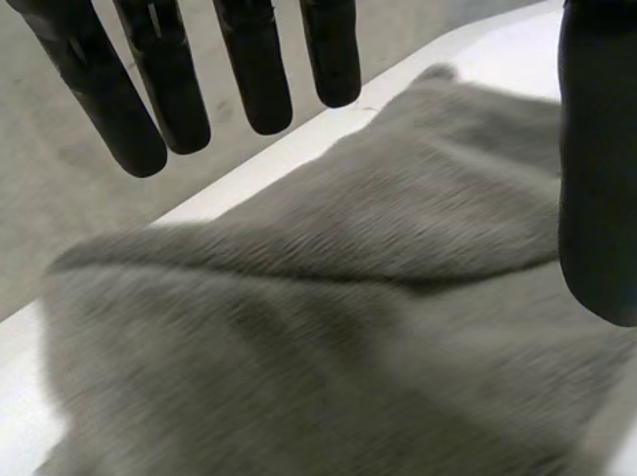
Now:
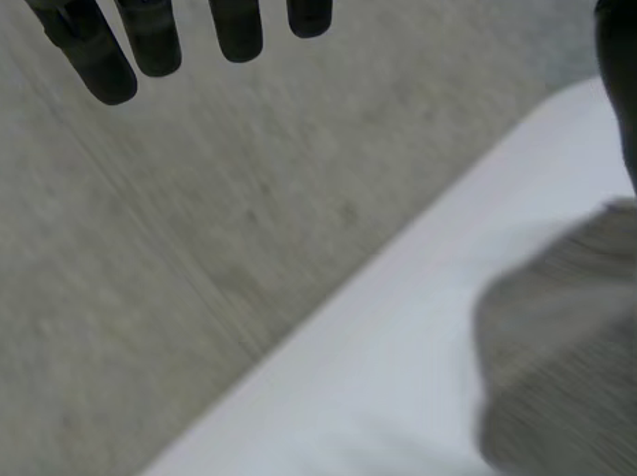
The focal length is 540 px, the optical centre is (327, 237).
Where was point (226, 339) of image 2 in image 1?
[79, 216]
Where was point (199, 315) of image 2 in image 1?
[49, 184]
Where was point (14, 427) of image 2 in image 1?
out of view
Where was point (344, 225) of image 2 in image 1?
[227, 115]
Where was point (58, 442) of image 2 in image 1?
out of view
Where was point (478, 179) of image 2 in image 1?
[372, 90]
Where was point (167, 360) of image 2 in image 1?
[6, 228]
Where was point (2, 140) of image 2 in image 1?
out of view
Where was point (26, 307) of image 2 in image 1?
out of view
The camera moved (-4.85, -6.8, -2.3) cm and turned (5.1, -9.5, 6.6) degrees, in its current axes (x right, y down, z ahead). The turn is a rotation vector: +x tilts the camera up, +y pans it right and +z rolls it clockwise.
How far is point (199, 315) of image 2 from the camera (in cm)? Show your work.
Same point in image 1: (49, 184)
Lens distortion: small
With the camera's turn undone = (49, 184) rotated by (-5.1, 9.5, -6.6) degrees = (153, 259)
Disparity in y = 259 − 315 = -56 px
Pixels from centre = 259 − 237 = 22 px
Depth = (focal length × move down − pixels from centre × move ahead) ÷ disparity = (540 × (-6.8) − 22 × (-2.3)) ÷ (-56) = (-3672 − (-50.6)) ÷ (-56) = -3621.4 ÷ (-56) = 64.7 cm
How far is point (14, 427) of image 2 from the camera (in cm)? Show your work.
Same point in image 1: out of view, so can't triangulate
Depth by eye ≈ 55.6 cm
